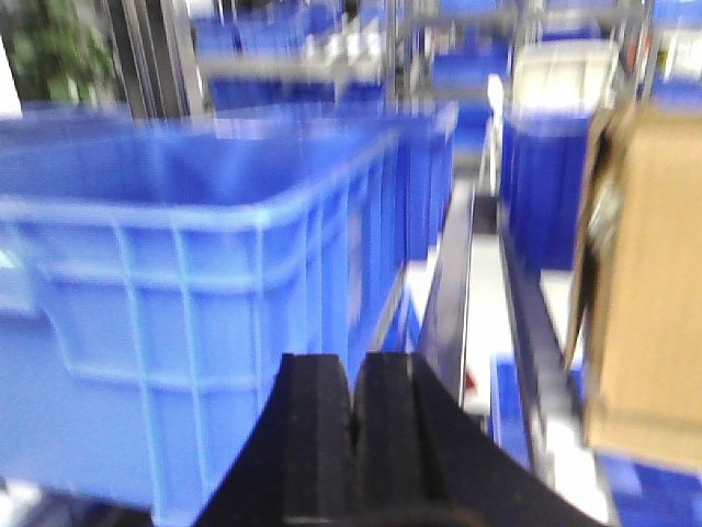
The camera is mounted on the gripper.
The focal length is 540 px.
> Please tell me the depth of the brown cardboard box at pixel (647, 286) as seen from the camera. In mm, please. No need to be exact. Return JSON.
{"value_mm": 294}
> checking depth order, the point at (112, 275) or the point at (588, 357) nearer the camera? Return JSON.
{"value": "point at (112, 275)"}
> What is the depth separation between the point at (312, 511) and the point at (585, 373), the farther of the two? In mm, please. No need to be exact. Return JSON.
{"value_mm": 277}
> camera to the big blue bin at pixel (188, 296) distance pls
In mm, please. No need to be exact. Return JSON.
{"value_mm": 229}
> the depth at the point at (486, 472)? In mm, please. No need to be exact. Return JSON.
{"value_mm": 76}
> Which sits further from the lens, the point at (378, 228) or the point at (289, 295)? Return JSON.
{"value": "point at (378, 228)"}
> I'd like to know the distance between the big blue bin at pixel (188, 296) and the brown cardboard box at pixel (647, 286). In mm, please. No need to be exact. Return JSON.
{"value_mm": 237}
